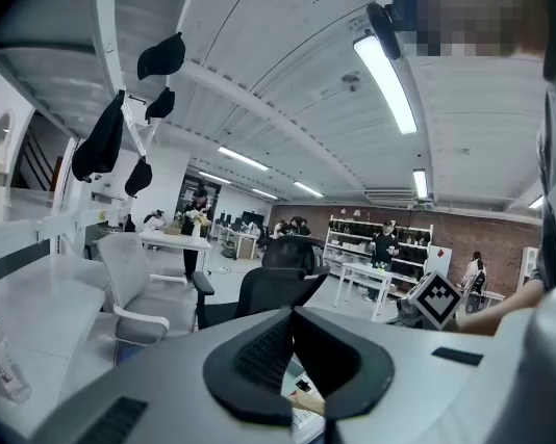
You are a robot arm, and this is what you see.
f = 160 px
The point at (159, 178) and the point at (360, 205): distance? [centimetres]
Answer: Approximately 585.8 cm.
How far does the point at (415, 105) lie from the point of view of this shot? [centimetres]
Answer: Depth: 121.4 cm.
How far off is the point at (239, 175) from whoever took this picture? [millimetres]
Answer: Around 4806 mm.
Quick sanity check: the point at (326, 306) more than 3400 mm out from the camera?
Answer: nope
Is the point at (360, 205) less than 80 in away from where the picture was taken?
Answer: nope
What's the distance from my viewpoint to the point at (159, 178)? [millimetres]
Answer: I'd say 3860 mm.
